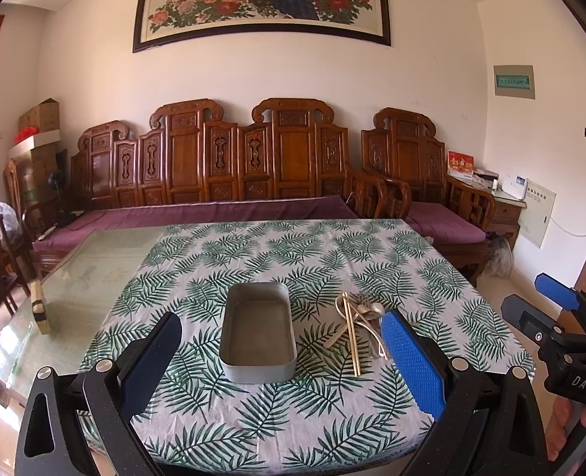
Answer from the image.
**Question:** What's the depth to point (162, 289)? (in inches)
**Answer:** About 21.5 inches from the camera.

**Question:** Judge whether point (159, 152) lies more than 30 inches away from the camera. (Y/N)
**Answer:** Y.

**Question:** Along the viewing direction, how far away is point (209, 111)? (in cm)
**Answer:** Estimated at 137.0 centimetres.

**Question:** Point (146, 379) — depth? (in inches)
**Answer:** About 2.8 inches from the camera.

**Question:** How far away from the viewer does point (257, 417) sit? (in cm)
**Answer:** Roughly 29.1 centimetres from the viewpoint.

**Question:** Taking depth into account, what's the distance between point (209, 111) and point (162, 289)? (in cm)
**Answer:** Just about 126.8 centimetres.

